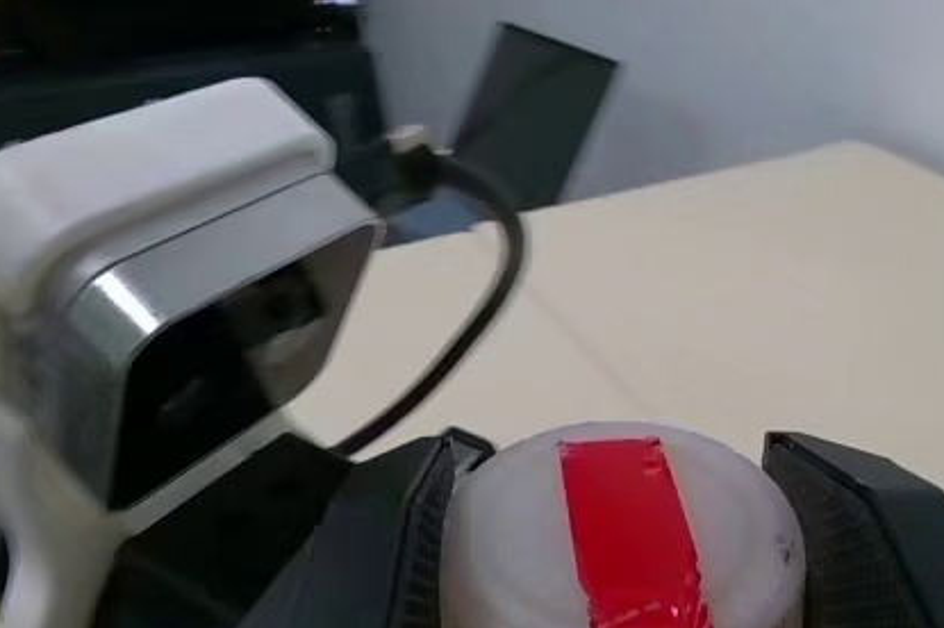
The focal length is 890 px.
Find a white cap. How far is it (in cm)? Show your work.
Position in the image: (626, 563)
Edges: (444, 620), (799, 620)
Span in the image = 799 - 444 = 355 px
True span ~ 3.3 cm
Depth = focal length * true span / span in the image = 890 * 3.3 / 355 = 8.3 cm
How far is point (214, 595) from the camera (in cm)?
12.5
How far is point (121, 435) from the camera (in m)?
0.10
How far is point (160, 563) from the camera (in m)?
0.13
